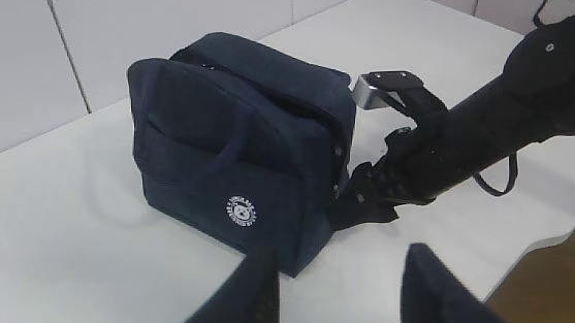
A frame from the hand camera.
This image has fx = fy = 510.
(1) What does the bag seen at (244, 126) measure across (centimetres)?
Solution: about 21.8 centimetres
